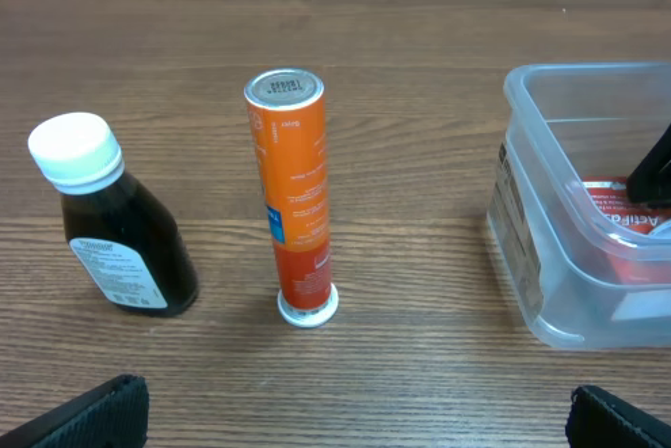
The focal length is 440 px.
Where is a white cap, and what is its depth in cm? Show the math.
Pixel: (73, 144)
Endpoints: (56, 117), (99, 189)
Size in pixels = √((99 - 56)² + (189 - 117)²) = 84 px
Actual size ≈ 3.4 cm
Depth = focal length · actual size / size in pixels = 440 · 3.4 / 84 = 17.8 cm
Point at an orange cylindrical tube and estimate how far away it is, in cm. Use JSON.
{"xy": [283, 92], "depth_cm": 14.9}
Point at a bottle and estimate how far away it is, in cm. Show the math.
Pixel: (125, 242)
Endpoints: (44, 123), (179, 313)
Size in pixels = √((179 - 44)² + (313 - 123)²) = 233 px
Actual size ≈ 11.3 cm
Depth = focal length · actual size / size in pixels = 440 · 11.3 / 233 = 21.3 cm
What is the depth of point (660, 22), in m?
0.520
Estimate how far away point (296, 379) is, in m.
0.225
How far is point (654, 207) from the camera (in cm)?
24.4
